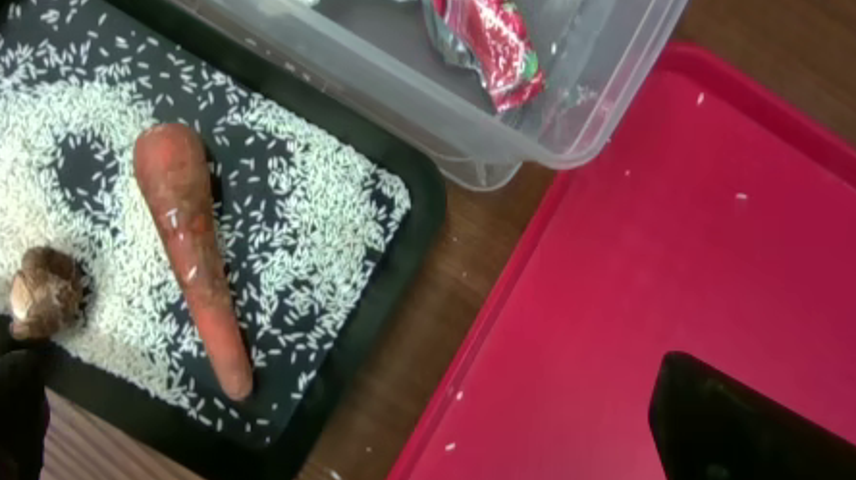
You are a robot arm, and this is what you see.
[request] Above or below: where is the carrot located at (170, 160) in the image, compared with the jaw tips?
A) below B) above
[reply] B)
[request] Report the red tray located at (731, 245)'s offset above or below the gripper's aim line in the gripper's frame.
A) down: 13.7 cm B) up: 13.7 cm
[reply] A)
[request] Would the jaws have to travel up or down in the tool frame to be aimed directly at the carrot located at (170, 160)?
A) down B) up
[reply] A)
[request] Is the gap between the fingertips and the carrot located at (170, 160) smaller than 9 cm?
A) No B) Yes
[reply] A)
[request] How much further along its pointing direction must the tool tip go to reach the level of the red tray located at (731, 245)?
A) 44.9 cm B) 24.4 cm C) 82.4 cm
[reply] B)
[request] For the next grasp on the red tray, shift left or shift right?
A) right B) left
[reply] A)
